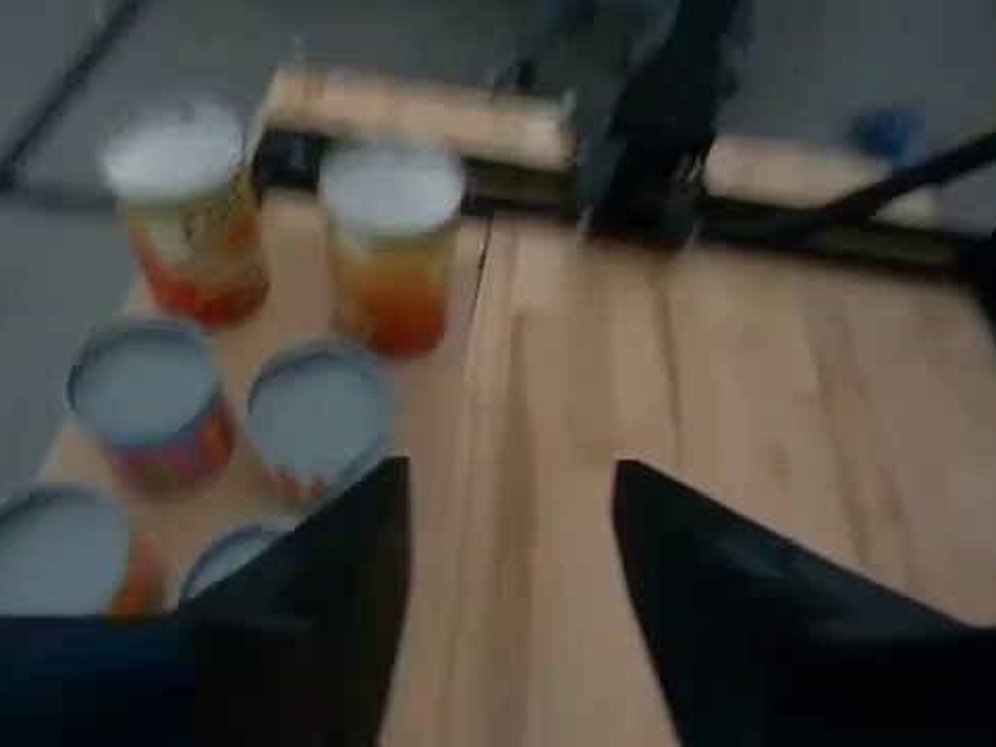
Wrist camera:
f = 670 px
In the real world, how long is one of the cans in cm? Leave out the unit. 8.1
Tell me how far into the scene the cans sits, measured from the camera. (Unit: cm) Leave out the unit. 28.3
